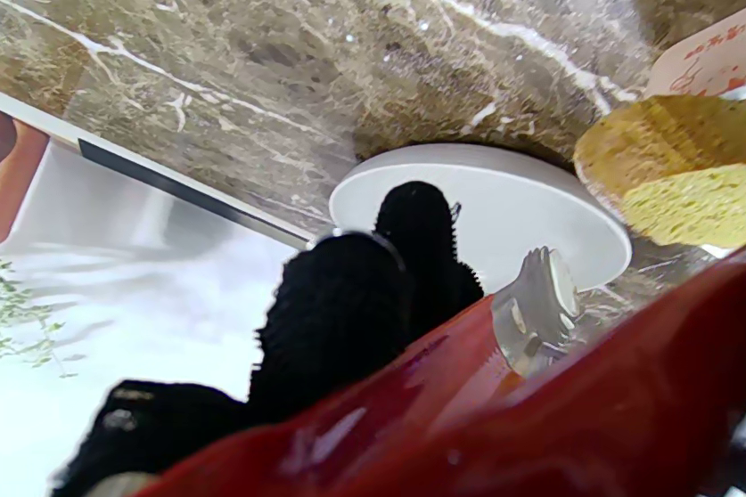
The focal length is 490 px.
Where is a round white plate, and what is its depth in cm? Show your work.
Position in the image: (529, 207)
Edges: (367, 161), (620, 273)
Size in the image = √((620 − 367)² + (273 − 161)²) = 277 px
True size ≈ 22.7 cm
Distance = focal length × true size / size in the image = 490 × 22.7 / 277 = 40.2 cm
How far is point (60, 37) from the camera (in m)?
0.351
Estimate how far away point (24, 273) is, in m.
0.550
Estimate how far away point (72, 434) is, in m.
0.565
